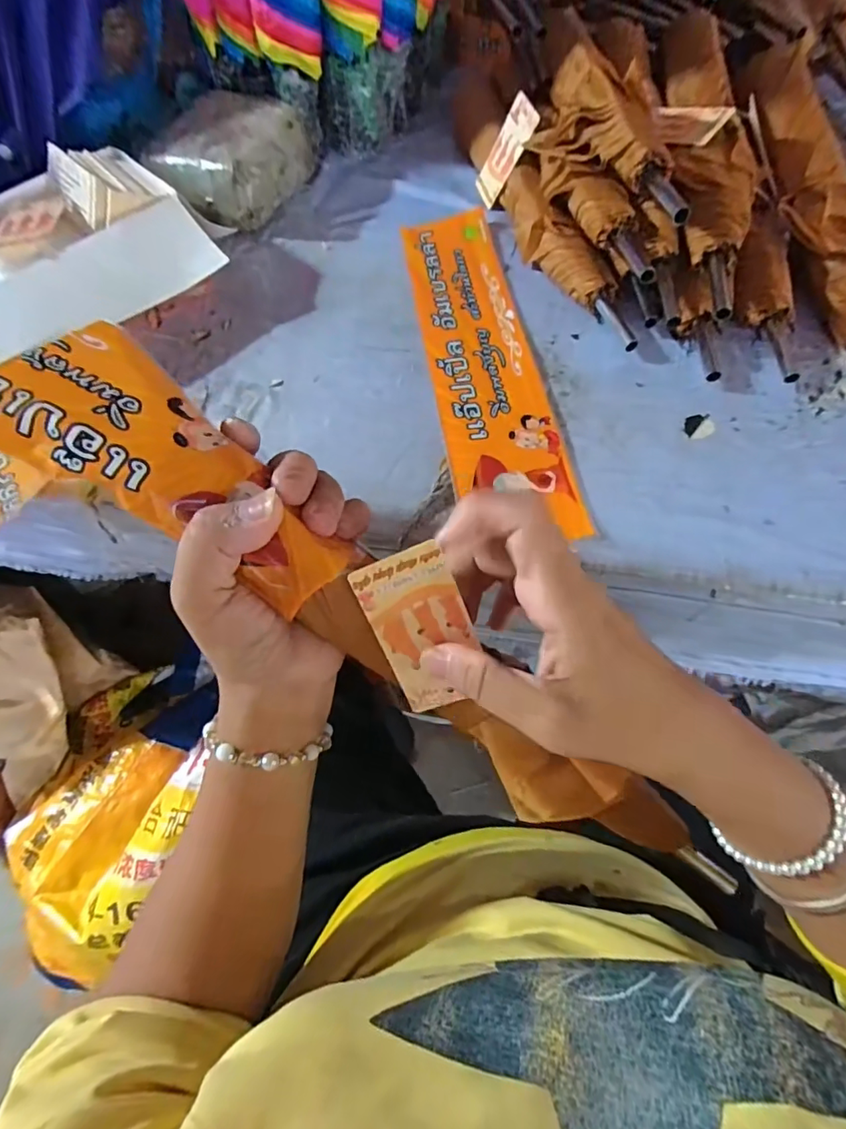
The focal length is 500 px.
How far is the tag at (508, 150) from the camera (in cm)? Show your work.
Opposite edges: (531, 102), (482, 201)
Actual size ≈ 9.7 cm
Size in the image = √((531 − 482)² + (201 − 102)²) = 110 px
Distance from the camera = focal length × actual size ÷ size in the image = 500 × 9.7 ÷ 110 = 44.1 cm
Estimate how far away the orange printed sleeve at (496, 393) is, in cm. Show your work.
Opposite edges: (459, 212), (572, 540)
Actual size ≈ 25.9 cm
Size in the image = √((572 − 459)² + (540 − 212)²) = 347 px
Distance from the camera = focal length × actual size ÷ size in the image = 500 × 25.9 ÷ 347 = 37.3 cm
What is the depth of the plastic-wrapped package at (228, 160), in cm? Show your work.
Opposite edges: (188, 203), (289, 105)
Actual size ≈ 13.1 cm
Size in the image = √((289 − 188)² + (203 − 105)²) = 141 px
Distance from the camera = focal length × actual size ÷ size in the image = 500 × 13.1 ÷ 141 = 46.5 cm
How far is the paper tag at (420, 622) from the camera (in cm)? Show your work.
Opposite edges: (391, 556), (460, 700)
Actual size ≈ 6.9 cm
Size in the image = √((460 − 391)² + (700 − 556)²) = 160 px
Distance from the camera = focal length × actual size ÷ size in the image = 500 × 6.9 ÷ 160 = 21.6 cm
